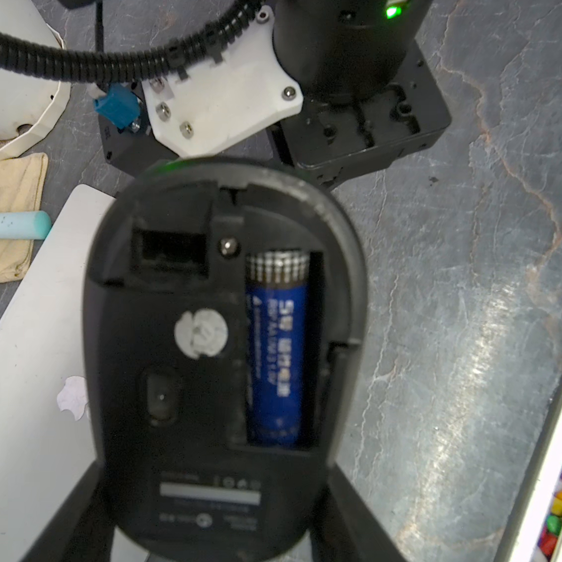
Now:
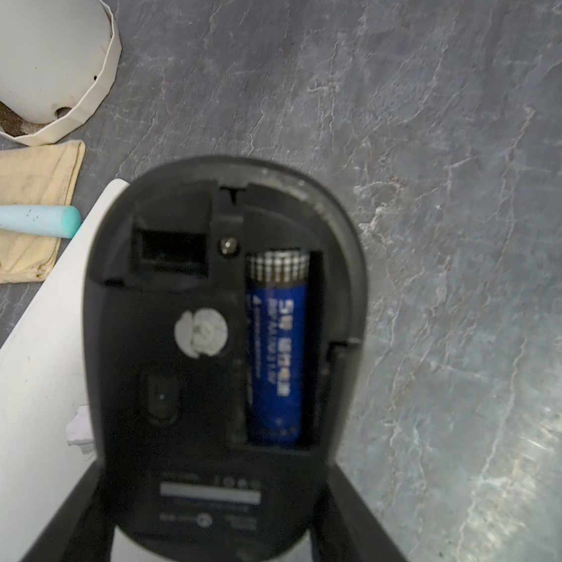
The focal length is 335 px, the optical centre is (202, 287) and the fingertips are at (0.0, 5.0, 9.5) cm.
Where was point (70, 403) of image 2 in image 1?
[58, 376]
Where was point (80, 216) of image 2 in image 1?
[50, 219]
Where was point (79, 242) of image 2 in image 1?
[52, 242]
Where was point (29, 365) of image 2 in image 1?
[17, 351]
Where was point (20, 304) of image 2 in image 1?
[0, 302]
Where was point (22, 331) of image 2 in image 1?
[7, 325]
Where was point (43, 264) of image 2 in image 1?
[20, 264]
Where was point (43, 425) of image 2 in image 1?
[36, 400]
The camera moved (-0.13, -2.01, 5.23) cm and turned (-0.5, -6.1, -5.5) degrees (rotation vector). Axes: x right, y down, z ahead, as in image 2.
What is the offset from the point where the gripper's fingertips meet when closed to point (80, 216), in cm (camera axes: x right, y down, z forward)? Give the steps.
Same point in image 1: (50, 219)
Lens distortion: small
Without the rotation = (50, 219) rotated by (0.5, 6.1, 5.5) degrees = (98, 207)
Shift in x = 98 - 80 = 18 px
Pixels from centre = 98 - 202 = -104 px
Depth = (focal length · move right - pixels from centre · move ahead) / shift = (335 · (-0.13) - (-104) · 5.23) / 18 = (-43.55 - (-543.92)) / 18 = 500.37 / 18 = 27.8 cm
Right of the camera ≈ -10.2 cm
Down from the camera ≈ -5.5 cm
From the fingertips = (right, down, depth) - fingertips = (-10.2, -5.5, 27.8) - (0.0, 5.0, 9.5) = (-10.2, -10.5, 18.3) cm
Between the fingers? no
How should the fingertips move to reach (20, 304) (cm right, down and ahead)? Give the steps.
Same point in image 1: (0, 302)
Lens distortion: small
Without the rotation = (0, 302) rotated by (0.5, 6.1, 5.5) degrees = (46, 282)
Shift in x = 46 - 20 = 26 px
Pixels from centre = 46 - 202 = -156 px
Depth = (focal length · move right - pixels from centre · move ahead) / shift = (335 · (-0.13) - (-156) · 5.23) / 26 = (-43.55 - (-815.88)) / 26 = 772.33 / 26 = 29.7 cm
Right of the camera = (x - centre x) · depth / focal length = (20 - 202) · 29.7 / 335 = -16.1 cm
Down from the camera = (y - centre y) · depth / focal length = (304 - 287) · 29.7 / 335 = 1.5 cm
From the fingertips = (right, down, depth) - fingertips = (-16.1, 1.5, 29.7) - (0.0, 5.0, 9.5) = (-16.1, -3.5, 20.2) cm
Between the fingers? no
